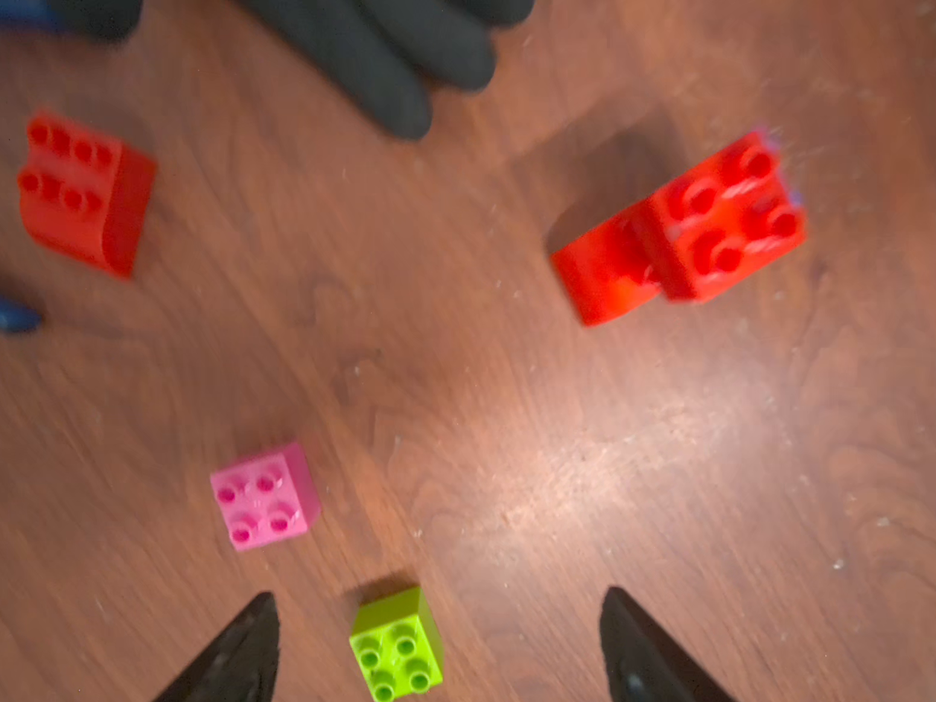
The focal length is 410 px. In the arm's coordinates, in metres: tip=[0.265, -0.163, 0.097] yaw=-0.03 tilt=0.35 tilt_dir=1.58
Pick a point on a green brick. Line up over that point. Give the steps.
Green brick: at (397, 644)
Going straight down, the gripper lands at: (447, 465)
Offset right in the image ~ -0.021 m
Offset up in the image ~ -0.067 m
Image right, in the arm's axes = (cos(yaw), sin(yaw)) = (cos(-0.03), sin(-0.03)) = (1.000, -0.030)
Image up, in the arm's axes = (-sin(yaw), cos(yaw)) = (0.030, 1.000)
Move = offset right * image right + offset up * image up = -0.021 * (1.000, -0.030) + (-0.067) * (0.030, 1.000) = (-0.023, -0.066) m
Goal = tip + move = (0.265, -0.163) + (-0.023, -0.066) = (0.242, -0.229) m
Distance to move = sqrt((-0.023)**2 + (-0.066)**2) = 0.070 m
Already lined up (within 0.02 m)? 0.070 >= 0.02, so no
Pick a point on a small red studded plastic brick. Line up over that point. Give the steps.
Small red studded plastic brick: at (84, 179)
Going straight down, the gripper lands at: (447, 465)
Offset right in the image ~ -0.131 m
Offset up in the image ~ 0.109 m
Image right, in the arm's axes = (cos(yaw), sin(yaw)) = (cos(-0.03), sin(-0.03)) = (1.000, -0.030)
Image up, in the arm's axes = (-sin(yaw), cos(yaw)) = (0.030, 1.000)
Move = offset right * image right + offset up * image up = -0.131 * (1.000, -0.030) + 0.109 * (0.030, 1.000) = (-0.128, 0.113) m
Goal = tip + move = (0.265, -0.163) + (-0.128, 0.113) = (0.137, -0.050) m
Distance to move = sqrt((-0.128)**2 + 0.113**2) = 0.171 m
Already lined up (within 0.02 m)? 0.171 >= 0.02, so no
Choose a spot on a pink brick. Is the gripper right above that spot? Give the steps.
Pink brick: at (265, 491)
Going straight down, the gripper lands at: (447, 465)
Offset right in the image ~ -0.071 m
Offset up in the image ~ -0.002 m
Image right, in the arm's axes = (cos(yaw), sin(yaw)) = (cos(-0.03), sin(-0.03)) = (1.000, -0.030)
Image up, in the arm's axes = (-sin(yaw), cos(yaw)) = (0.030, 1.000)
Move = offset right * image right + offset up * image up = -0.071 * (1.000, -0.030) + (-0.002) * (0.030, 1.000) = (-0.071, 0.000) m
Goal = tip + move = (0.265, -0.163) + (-0.071, 0.000) = (0.194, -0.163) m
Distance to move = sqrt((-0.071)**2 + 0.000**2) = 0.071 m
Lined up (within 0.02 m)? 0.071 >= 0.02, so no
